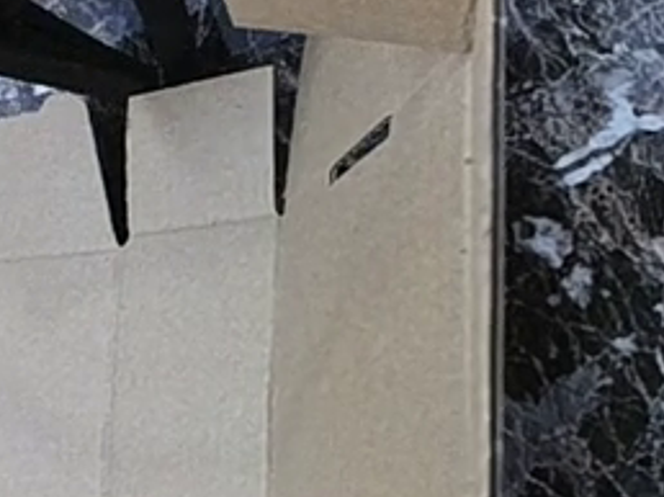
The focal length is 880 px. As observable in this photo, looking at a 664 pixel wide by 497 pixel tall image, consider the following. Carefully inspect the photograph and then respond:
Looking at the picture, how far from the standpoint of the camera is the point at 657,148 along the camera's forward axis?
231 millimetres

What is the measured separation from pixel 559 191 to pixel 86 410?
0.142 m

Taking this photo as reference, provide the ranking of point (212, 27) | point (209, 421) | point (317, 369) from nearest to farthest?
point (317, 369) < point (209, 421) < point (212, 27)

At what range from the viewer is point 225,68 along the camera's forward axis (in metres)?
0.265

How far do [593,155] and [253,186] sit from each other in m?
0.092

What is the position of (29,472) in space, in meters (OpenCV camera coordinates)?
(-0.086, 0.060, 0.233)

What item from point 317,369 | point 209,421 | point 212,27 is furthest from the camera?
point 212,27

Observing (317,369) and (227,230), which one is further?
(227,230)

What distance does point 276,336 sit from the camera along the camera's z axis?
21.8 cm

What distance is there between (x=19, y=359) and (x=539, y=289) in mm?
147

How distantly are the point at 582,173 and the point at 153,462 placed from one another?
0.453 ft

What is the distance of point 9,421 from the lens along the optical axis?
0.239m

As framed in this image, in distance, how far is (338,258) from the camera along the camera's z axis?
0.182 meters

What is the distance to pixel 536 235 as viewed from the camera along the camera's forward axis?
0.231m

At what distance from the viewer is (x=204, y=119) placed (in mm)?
244

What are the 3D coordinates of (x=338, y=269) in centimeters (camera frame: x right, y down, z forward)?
(0.1, 0.4, 18.1)

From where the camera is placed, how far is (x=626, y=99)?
0.238 meters

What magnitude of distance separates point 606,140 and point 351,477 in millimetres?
129

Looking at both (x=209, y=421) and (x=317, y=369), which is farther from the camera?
(x=209, y=421)

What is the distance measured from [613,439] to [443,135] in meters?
0.109

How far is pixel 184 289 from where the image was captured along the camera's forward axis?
0.767 ft

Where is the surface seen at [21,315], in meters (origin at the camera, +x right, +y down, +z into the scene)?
(-0.091, 0.018, 0.248)
